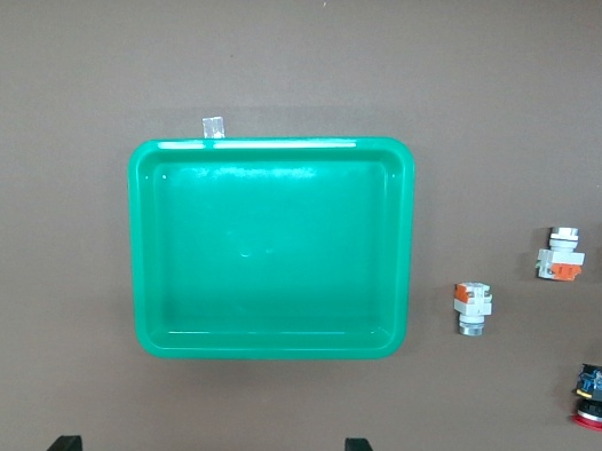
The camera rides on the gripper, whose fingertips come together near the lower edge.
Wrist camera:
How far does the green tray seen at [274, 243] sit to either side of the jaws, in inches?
right: 1.9 in

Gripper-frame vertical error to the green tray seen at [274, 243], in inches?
up: 2.9 in

